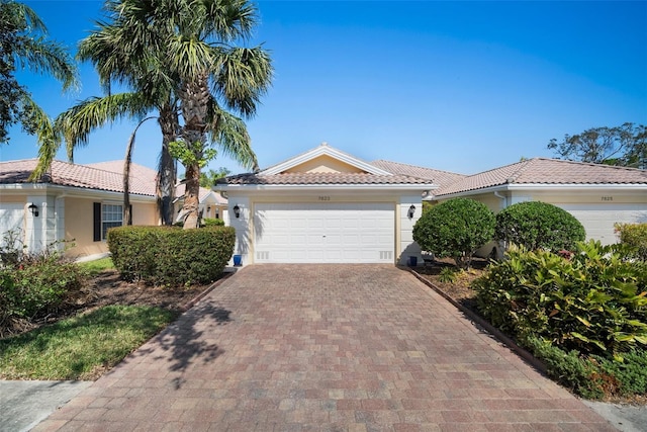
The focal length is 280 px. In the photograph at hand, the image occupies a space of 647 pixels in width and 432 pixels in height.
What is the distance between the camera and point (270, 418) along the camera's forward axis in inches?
119

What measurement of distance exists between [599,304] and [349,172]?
9.87 metres

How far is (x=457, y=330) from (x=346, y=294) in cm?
286

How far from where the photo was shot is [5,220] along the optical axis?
37.3 ft

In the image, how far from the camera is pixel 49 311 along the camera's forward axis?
576cm

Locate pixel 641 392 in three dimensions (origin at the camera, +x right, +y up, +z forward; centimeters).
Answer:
(376, -208, 335)

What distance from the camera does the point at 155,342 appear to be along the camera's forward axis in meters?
4.77

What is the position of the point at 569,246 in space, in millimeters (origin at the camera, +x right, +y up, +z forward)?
(6830, -841, 7863)

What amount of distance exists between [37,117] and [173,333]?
8.07 metres

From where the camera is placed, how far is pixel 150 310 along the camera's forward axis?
19.7 ft

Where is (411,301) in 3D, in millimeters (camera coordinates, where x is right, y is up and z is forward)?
(2159, -2098, 6918)

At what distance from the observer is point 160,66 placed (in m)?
7.96

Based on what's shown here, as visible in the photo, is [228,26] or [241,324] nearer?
[241,324]

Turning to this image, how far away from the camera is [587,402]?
10.8 ft

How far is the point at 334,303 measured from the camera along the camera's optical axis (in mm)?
6793

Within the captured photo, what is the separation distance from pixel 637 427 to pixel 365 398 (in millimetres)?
2759

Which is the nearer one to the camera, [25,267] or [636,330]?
[636,330]

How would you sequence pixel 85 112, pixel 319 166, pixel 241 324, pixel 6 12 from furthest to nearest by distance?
1. pixel 319 166
2. pixel 85 112
3. pixel 6 12
4. pixel 241 324

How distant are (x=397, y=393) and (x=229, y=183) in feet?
30.6

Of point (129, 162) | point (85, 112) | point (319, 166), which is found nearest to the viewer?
point (85, 112)

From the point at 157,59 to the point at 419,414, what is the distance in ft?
32.6

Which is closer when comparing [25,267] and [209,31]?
[25,267]

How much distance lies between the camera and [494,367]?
13.2 feet
